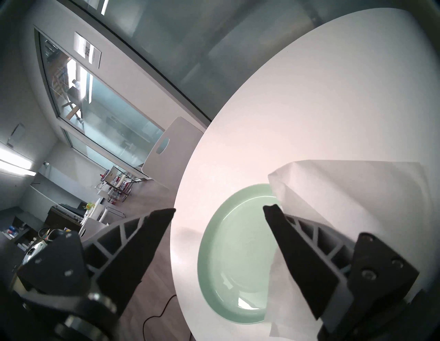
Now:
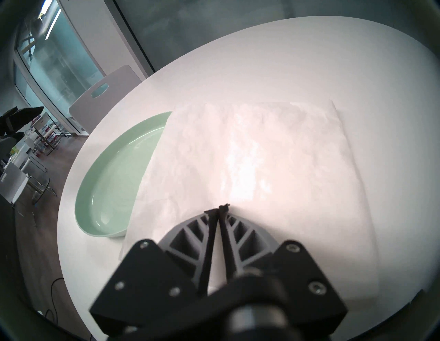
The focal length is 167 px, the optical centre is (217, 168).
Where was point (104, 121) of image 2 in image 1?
[184, 183]
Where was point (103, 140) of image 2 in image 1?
[194, 208]
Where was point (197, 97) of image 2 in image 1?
[274, 156]
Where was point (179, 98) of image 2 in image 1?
[253, 157]
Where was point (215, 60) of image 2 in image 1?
[270, 102]
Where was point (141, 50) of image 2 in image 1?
[185, 98]
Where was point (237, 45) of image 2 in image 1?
[284, 75]
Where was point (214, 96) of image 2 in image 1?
[293, 154]
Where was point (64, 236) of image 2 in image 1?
[192, 314]
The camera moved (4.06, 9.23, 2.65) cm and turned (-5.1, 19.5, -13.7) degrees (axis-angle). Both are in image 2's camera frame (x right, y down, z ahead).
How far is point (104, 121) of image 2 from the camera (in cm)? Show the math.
In image 1: (184, 183)
Lens distortion: too large to triangulate
Depth ≈ 44.1 cm
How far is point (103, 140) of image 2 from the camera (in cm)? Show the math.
In image 1: (194, 208)
Lens distortion: too large to triangulate
Depth ≈ 34.0 cm
